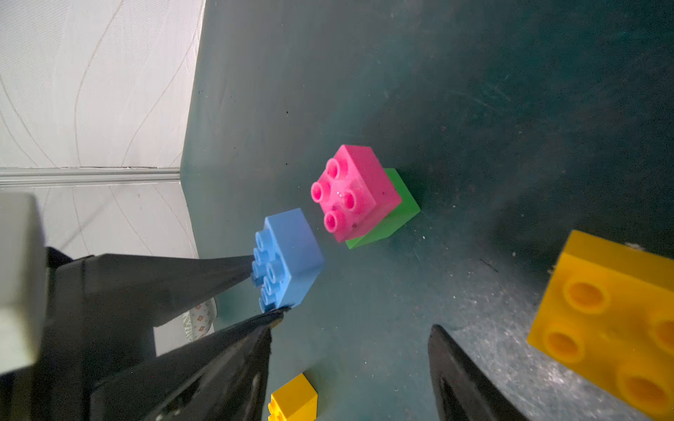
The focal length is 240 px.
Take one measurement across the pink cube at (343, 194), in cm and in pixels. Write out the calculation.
Physical size ≈ 3.5 cm
Edge pixels: (322, 208), (384, 171)
Size in the image = sqrt((384 - 322)^2 + (208 - 171)^2) = 72 px
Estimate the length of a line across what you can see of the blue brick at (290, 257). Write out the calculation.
Physical size ≈ 4.0 cm
Edge pixels: (252, 270), (319, 249)
Size in the image = sqrt((319 - 252)^2 + (270 - 249)^2) = 70 px
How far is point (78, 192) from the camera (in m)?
0.644
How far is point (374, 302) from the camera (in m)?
0.181
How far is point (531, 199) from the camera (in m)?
0.105
